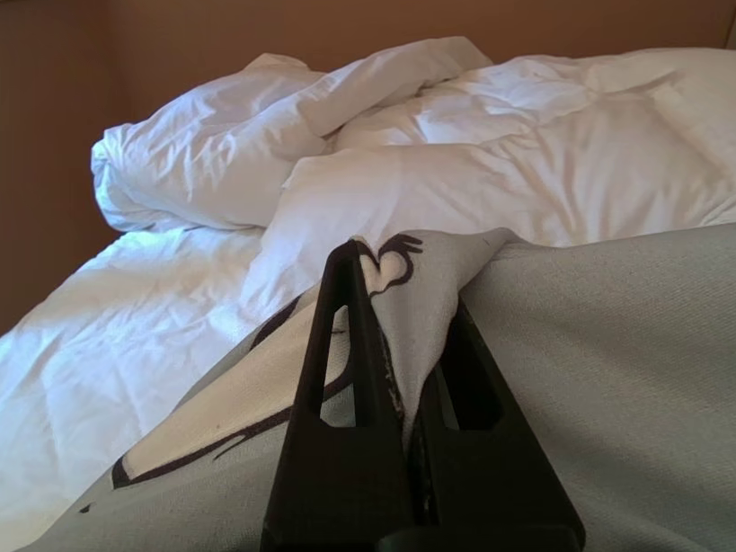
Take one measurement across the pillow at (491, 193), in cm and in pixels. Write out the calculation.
True size ~ 69.2 cm
Endpoints: (261, 239), (700, 153)
Size in the image = sqrt((700 - 261)**2 + (239 - 153)**2) = 447 px
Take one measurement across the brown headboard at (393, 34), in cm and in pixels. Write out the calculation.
True size ~ 240.5 cm
Endpoints: (115, 34), (727, 34)
Size in the image = 727 - 115 = 612 px
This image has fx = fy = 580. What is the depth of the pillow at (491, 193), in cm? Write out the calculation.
Distance from the camera = focal length * true size / size in the image = 580 * 69.2 / 447 = 89.8 cm
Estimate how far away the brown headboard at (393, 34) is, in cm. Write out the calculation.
Distance from the camera = focal length * true size / size in the image = 580 * 240.5 / 612 = 227.9 cm
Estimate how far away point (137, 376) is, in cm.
86.2
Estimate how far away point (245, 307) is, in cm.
94.8
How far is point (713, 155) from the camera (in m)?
0.825
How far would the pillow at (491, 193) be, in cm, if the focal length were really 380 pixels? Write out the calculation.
Distance from the camera = focal length * true size / size in the image = 380 * 69.2 / 447 = 58.8 cm
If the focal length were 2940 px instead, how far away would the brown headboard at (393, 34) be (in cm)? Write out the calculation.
Distance from the camera = focal length * true size / size in the image = 2940 * 240.5 / 612 = 1155.3 cm
